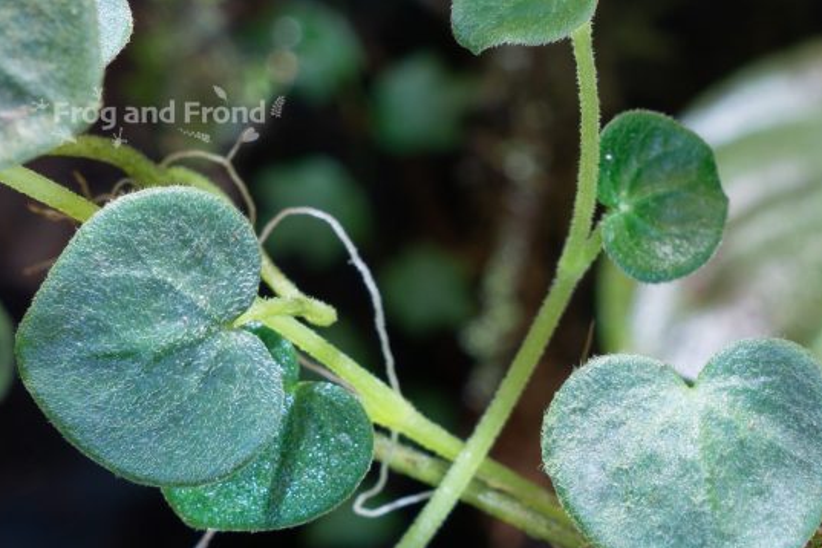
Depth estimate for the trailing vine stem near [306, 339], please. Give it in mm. 144
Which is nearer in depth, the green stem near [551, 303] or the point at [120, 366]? point at [120, 366]
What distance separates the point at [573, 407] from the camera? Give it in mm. 133
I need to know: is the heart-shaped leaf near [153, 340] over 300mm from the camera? Nope
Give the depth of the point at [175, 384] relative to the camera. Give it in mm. 133
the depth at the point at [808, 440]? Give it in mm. 132
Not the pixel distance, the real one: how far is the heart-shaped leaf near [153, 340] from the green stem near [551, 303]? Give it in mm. 37
